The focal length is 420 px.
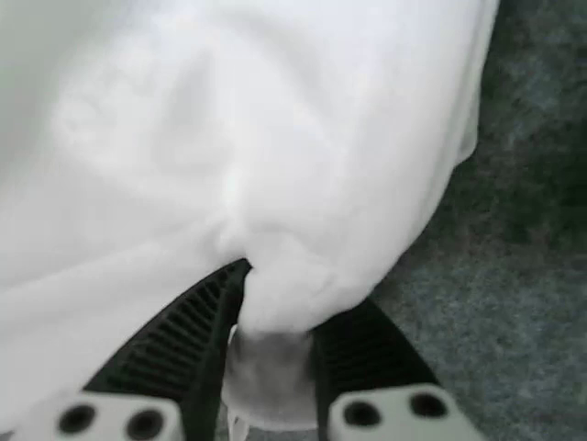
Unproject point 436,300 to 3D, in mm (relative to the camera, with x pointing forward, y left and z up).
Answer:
(119, -42, -24)

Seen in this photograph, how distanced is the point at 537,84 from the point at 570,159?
20 mm

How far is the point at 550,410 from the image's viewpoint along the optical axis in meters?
0.135

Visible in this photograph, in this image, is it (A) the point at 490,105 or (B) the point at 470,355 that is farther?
(B) the point at 470,355

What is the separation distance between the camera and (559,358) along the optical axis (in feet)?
0.412

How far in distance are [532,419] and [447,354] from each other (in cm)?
4.2

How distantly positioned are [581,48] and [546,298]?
0.215 ft

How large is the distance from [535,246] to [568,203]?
13 millimetres

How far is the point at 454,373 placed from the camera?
0.130m

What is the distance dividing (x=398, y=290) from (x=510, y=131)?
5.0 centimetres

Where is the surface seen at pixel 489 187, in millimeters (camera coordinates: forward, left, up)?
(104, -50, 7)

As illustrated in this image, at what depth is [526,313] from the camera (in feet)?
0.390

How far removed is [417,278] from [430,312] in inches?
0.49

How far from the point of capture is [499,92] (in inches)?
3.70

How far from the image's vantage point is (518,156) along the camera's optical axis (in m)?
0.100

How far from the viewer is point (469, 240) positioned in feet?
0.361

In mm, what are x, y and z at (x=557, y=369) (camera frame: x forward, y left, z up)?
(127, -82, -47)

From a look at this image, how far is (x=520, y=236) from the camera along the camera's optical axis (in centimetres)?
10.9

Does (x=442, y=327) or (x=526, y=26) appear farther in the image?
(x=442, y=327)

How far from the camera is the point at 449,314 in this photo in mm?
121

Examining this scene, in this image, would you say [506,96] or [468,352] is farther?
[468,352]
